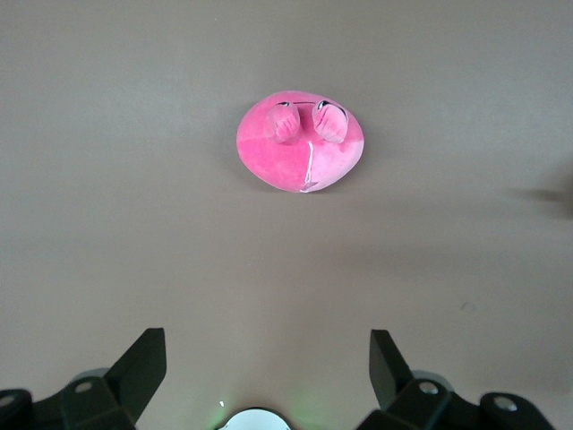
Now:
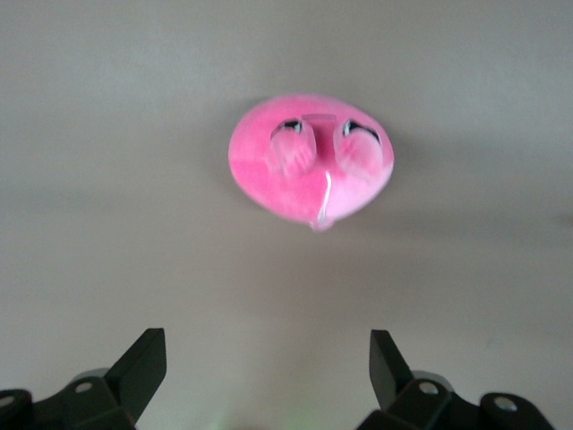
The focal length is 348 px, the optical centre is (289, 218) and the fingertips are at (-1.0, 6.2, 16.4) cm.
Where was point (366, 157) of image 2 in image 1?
[334, 121]
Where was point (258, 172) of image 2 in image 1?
[259, 147]
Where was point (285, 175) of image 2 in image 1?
[278, 138]
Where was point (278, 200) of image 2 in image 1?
[275, 169]
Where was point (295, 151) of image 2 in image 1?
[283, 118]
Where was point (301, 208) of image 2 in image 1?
[292, 174]
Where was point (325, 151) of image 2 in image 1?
[307, 126]
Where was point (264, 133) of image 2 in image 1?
[263, 116]
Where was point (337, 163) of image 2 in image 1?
[315, 131]
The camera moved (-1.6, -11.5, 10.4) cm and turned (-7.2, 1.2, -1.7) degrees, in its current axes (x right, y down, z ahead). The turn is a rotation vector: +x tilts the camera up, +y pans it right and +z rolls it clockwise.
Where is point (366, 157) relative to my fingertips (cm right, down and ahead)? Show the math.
Same point in image 1: (334, 121)
Lens distortion: small
Corrected for the turn = (334, 121) rotated by (7.2, -1.2, 1.7) degrees = (332, 74)
Parallax in y = 74 - 157 = -83 px
Pixels from centre = 74 - 218 = -144 px
Depth = (focal length * move down - pixels from centre * move ahead) / parallax = (348 * (-11.5) - (-144) * 10.4) / (-83) = (-4002 - (-1497.6)) / (-83) = -2504.4 / (-83) = 30.2 cm
Right of the camera = (x - centre x) * depth / focal length = (366 - 289) * 30.2 / 348 = 6.7 cm
Down from the camera = (y - centre y) * depth / focal length = (157 - 218) * 30.2 / 348 = -5.3 cm
Offset = (right, down, depth) - fingertips = (6.7, -5.3, 30.2) - (-1.0, 6.2, 16.4) = (7.7, -11.5, 13.8) cm
Between the fingers? no
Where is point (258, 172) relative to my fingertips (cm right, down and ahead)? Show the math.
Same point in image 1: (259, 147)
Lens distortion: small
Corrected for the turn = (259, 147) rotated by (7.2, -1.2, 1.7) degrees = (253, 99)
Parallax in y = 99 - 172 = -73 px
Pixels from centre = 99 - 218 = -119 px
Depth = (focal length * move down - pixels from centre * move ahead) / parallax = (348 * (-11.5) - (-119) * 10.4) / (-73) = (-4002 - (-1237.6)) / (-73) = -2764.4 / (-73) = 37.9 cm
Right of the camera = (x - centre x) * depth / focal length = (258 - 289) * 37.9 / 348 = -3.4 cm
Down from the camera = (y - centre y) * depth / focal length = (172 - 218) * 37.9 / 348 = -5.0 cm
Offset = (right, down, depth) - fingertips = (-3.4, -5.0, 37.9) - (-1.0, 6.2, 16.4) = (-2.4, -11.2, 21.5) cm
Between the fingers? no
